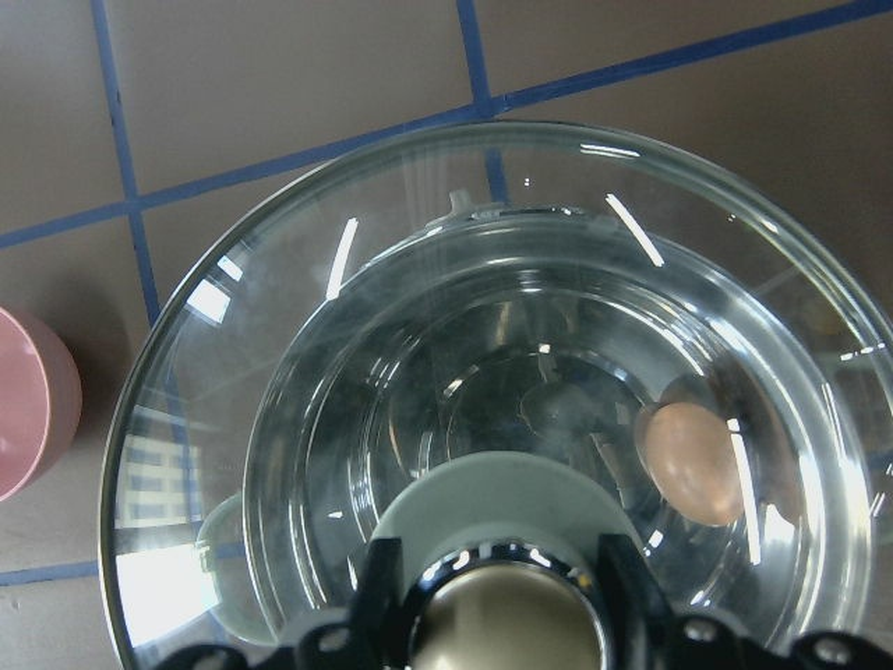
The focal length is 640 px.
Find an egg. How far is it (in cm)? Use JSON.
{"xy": [687, 440], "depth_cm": 26.7}
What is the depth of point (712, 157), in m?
0.356
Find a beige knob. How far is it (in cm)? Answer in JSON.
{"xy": [504, 617], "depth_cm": 12.6}
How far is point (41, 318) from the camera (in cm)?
44.6
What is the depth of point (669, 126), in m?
0.360
